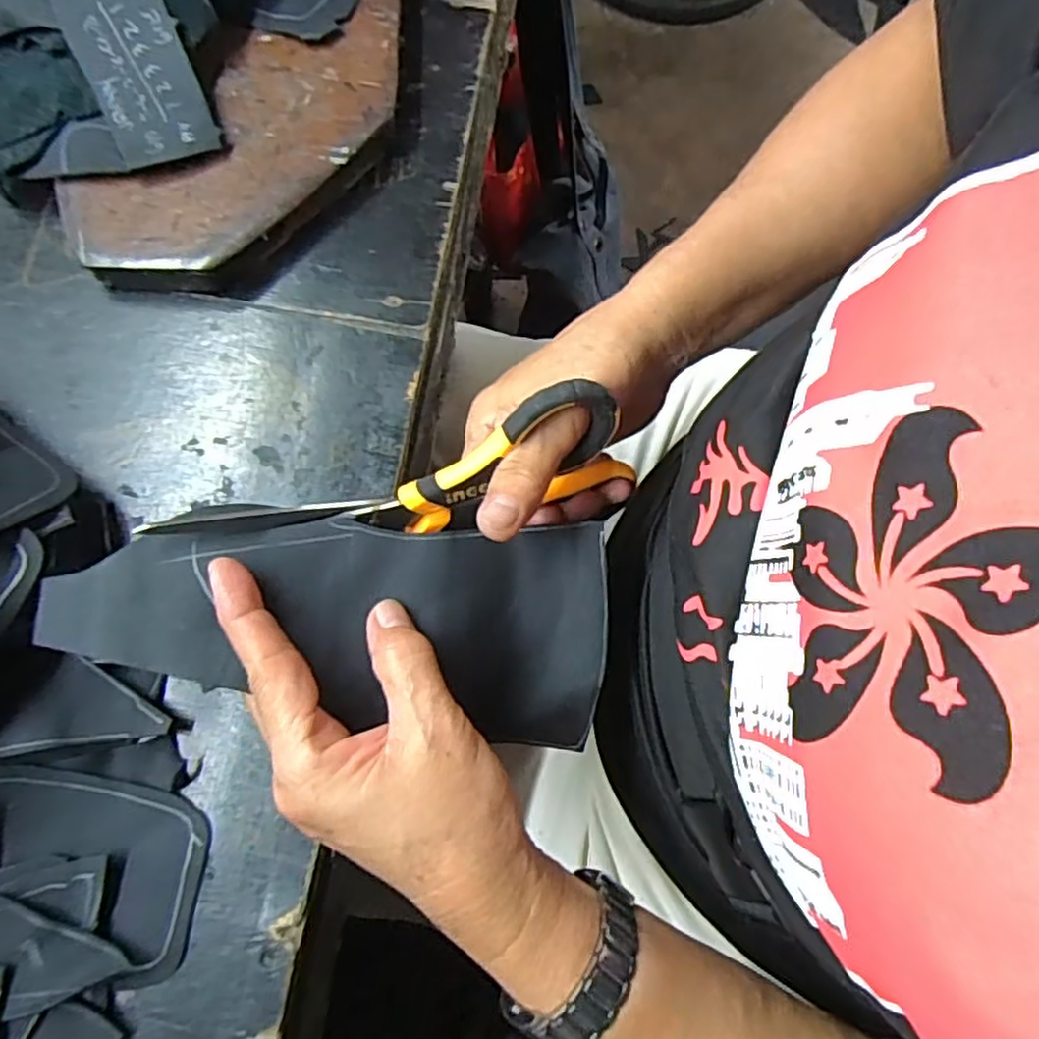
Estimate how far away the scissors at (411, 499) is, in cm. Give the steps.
Edge pixels: (142, 534), (592, 382)
Actual size across the view: about 19.1 cm
Size in pixels = sqrt((592 - 142)^2 + (534 - 382)^2) = 475 px
Focal length: about 680 px
Depth = focal length * actual size / size in pixels = 680 * 19.1 / 475 = 27.3 cm
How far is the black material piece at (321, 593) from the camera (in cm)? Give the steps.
Edge pixels: (39, 586), (604, 640)
Actual size across the view: about 22.0 cm
Size in pixels = sqrt((604 - 39)^2 + (640 - 586)^2) = 568 px
Depth = focal length * actual size / size in pixels = 680 * 22.0 / 568 = 26.3 cm
